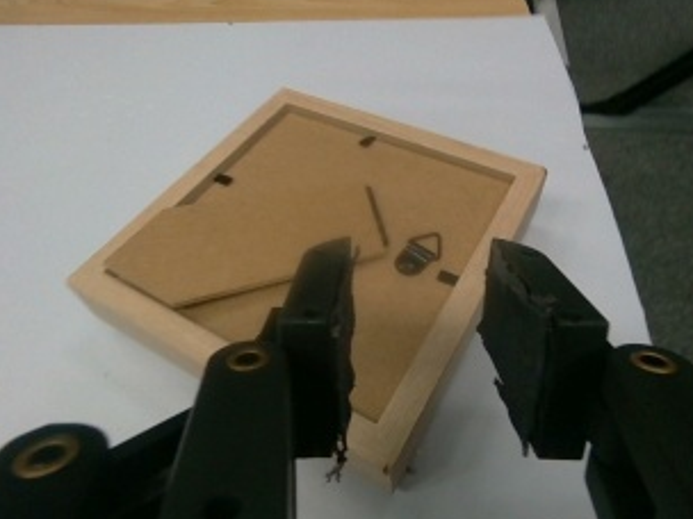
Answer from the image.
<question>What's the camera's distance to the point at (675, 14)? (in inches) Just the number.</question>
<answer>53.4</answer>
<question>What's the camera's distance to the point at (525, 242)? (in inches) Just the number.</question>
<answer>7.7</answer>
<question>What's the camera's distance to the point at (356, 62)? (in inches) Just the number.</question>
<answer>11.2</answer>
<question>What's the camera's distance to the point at (545, 294)? (in inches) Just the number.</question>
<answer>3.0</answer>
<question>What's the camera's distance to the point at (457, 249)? (in inches) Just the number.</question>
<answer>6.3</answer>
<question>What's the camera's distance to the point at (687, 37)? (in inches) Just the number.</question>
<answer>50.3</answer>
<question>Is distance camera to the point at (598, 146) smaller than 20 inches? (yes/no)</question>
<answer>no</answer>
<question>need distance the point at (598, 146) to the point at (356, 62)
(in inches) Just the number.</question>
<answer>38.5</answer>
